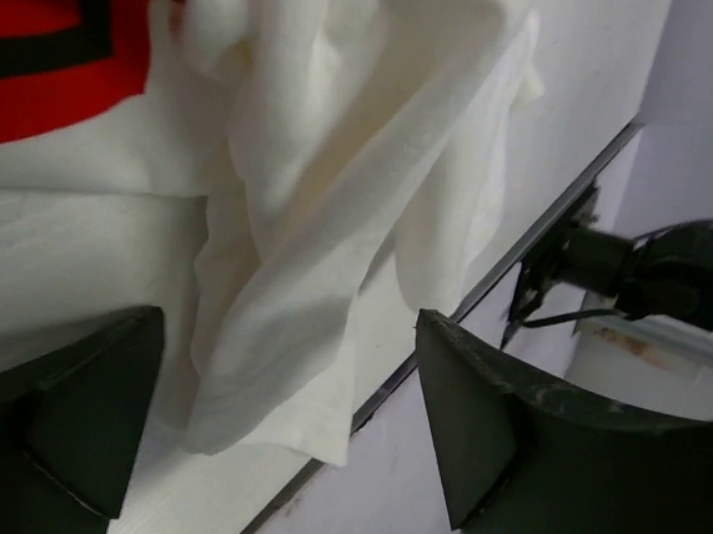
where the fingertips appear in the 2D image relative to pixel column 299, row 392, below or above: above
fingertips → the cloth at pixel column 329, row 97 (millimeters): 77
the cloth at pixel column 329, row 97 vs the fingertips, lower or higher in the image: higher
